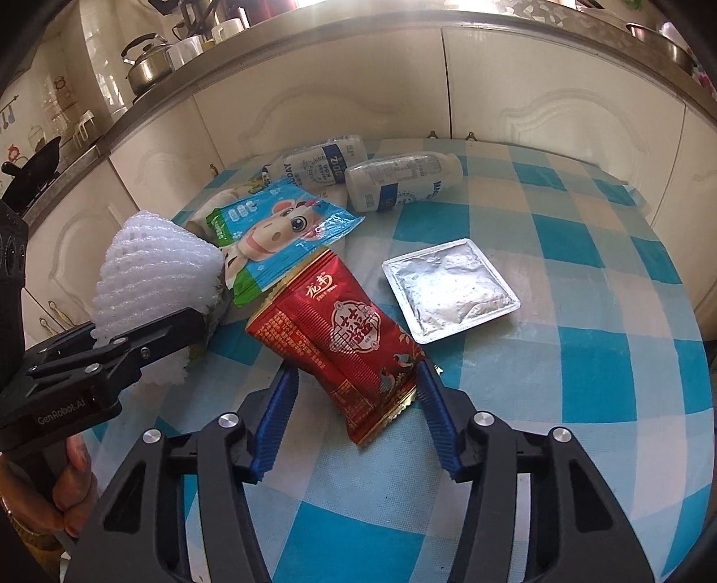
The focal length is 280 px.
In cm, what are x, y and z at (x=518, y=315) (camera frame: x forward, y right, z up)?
(13.8, 8.9, -1.0)

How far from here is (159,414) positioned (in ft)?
0.434

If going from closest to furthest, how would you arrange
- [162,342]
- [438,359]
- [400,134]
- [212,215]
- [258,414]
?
[258,414]
[162,342]
[438,359]
[212,215]
[400,134]

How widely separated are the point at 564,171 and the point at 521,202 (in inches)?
4.82

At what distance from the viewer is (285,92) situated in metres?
0.307

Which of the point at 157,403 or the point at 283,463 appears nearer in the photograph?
the point at 283,463

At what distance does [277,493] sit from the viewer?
3.91 inches

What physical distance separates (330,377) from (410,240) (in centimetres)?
12.1

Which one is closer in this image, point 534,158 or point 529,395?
point 529,395

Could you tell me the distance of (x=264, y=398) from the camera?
0.293ft

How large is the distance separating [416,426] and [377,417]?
0.018m

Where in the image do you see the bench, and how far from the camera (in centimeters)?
(582, 350), 11.4 centimeters

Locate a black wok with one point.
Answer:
(32, 172)

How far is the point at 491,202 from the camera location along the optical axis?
0.688 ft

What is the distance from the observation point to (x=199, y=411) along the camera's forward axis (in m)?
0.132

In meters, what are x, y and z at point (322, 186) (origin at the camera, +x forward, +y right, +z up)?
(0.228, -0.033, 0.097)

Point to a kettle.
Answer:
(146, 67)

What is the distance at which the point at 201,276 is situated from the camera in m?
0.128

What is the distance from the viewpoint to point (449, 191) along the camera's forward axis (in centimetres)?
22.8

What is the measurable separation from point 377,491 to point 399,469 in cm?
1.4
